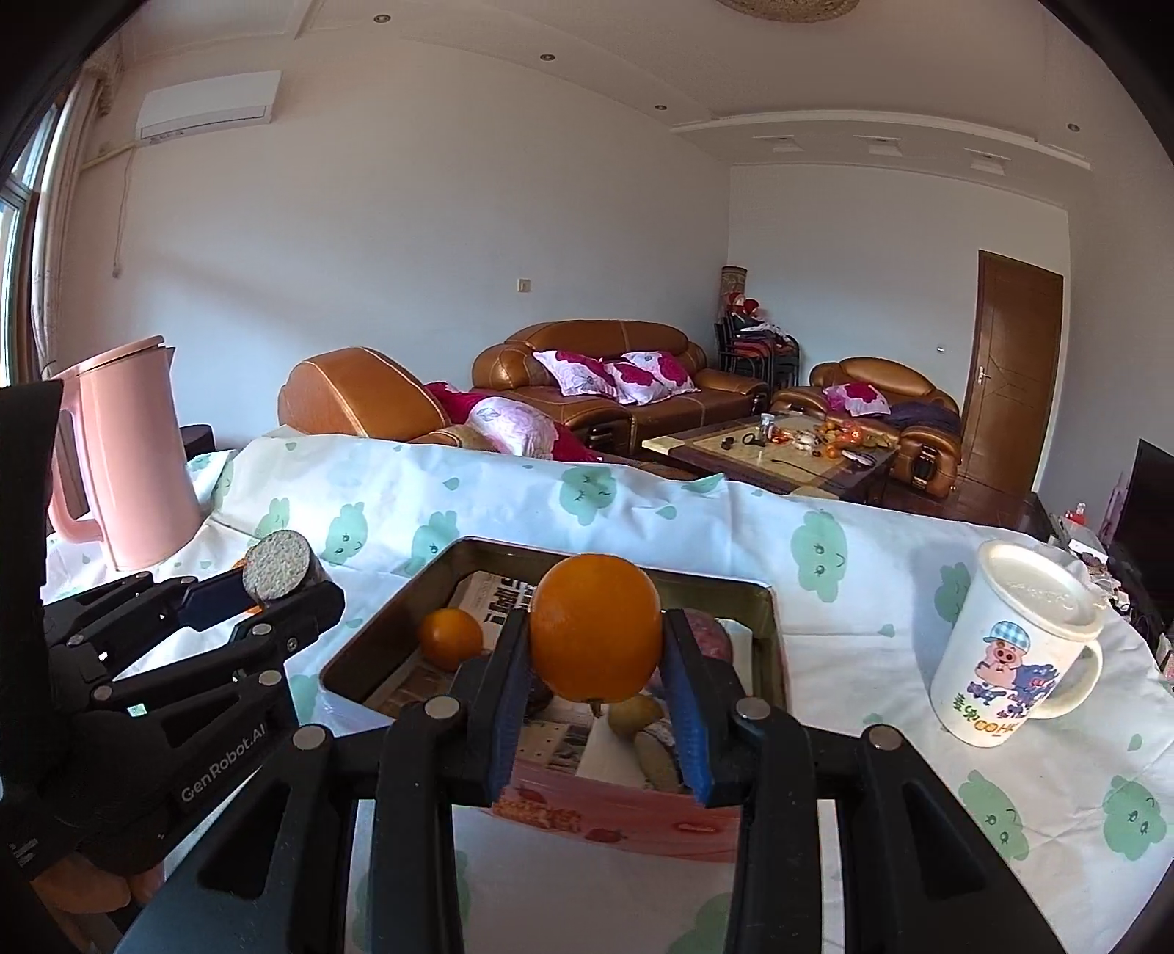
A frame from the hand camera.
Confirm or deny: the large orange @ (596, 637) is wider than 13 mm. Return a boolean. true
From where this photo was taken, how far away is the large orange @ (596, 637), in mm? roughly 101 mm
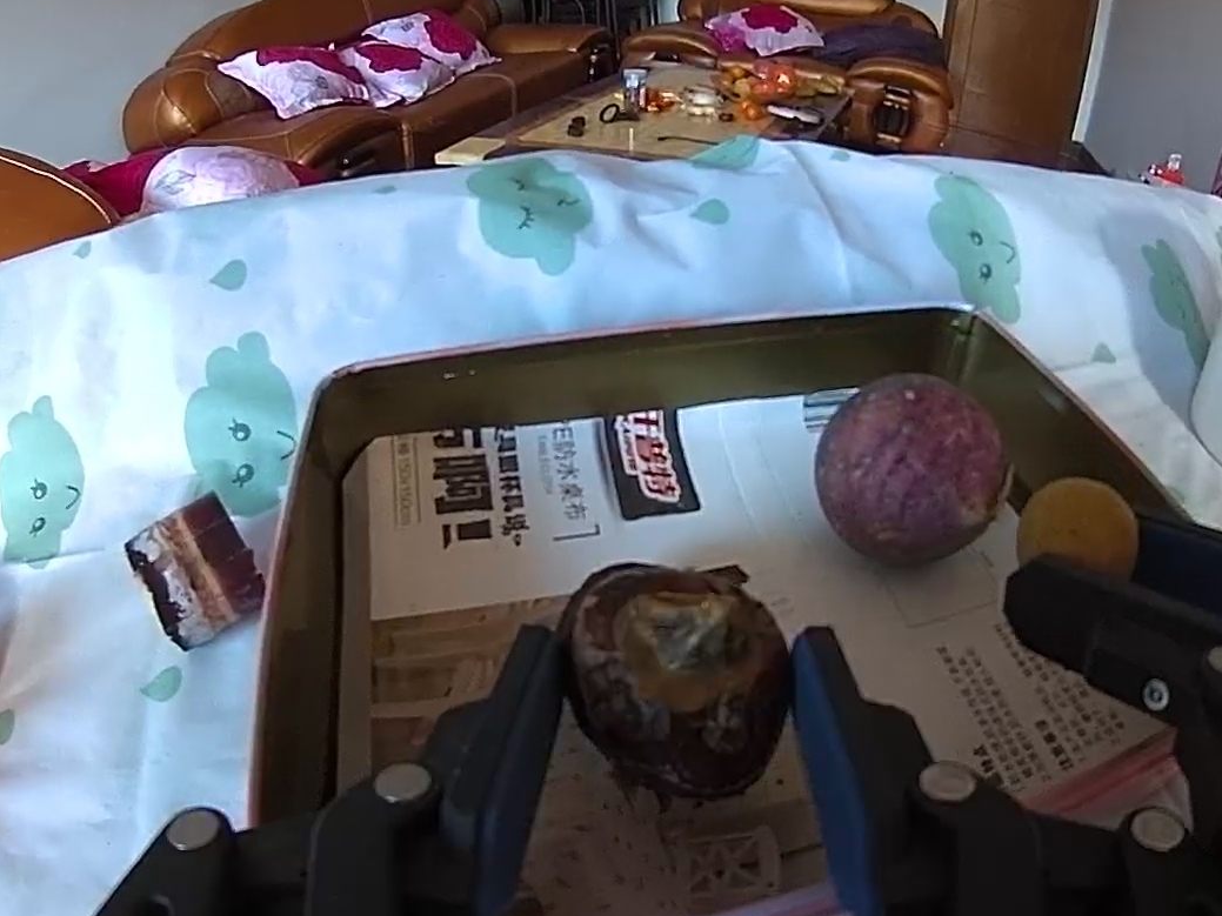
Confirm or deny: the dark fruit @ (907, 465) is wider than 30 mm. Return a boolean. true
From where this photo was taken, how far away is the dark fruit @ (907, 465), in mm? roughly 161 mm
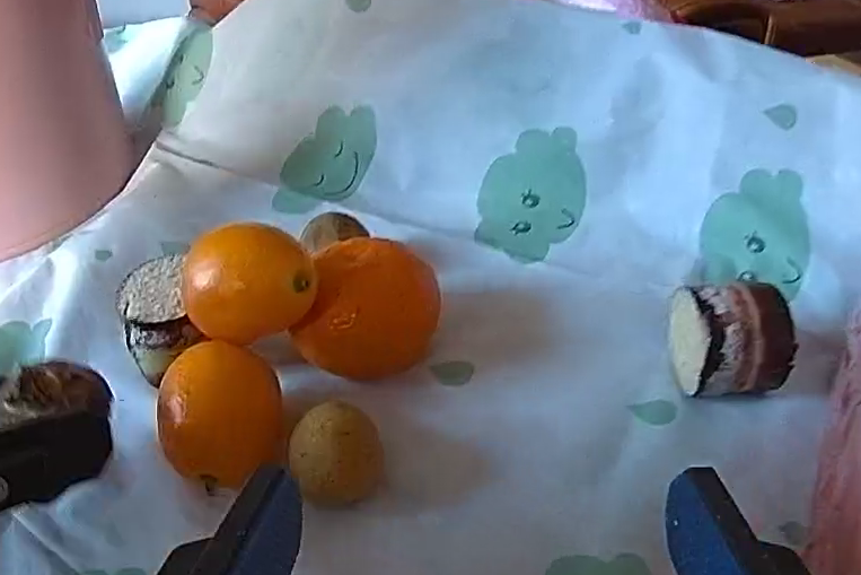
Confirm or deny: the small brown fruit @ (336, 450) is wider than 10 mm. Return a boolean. true
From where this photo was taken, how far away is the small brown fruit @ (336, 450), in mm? roughly 166 mm
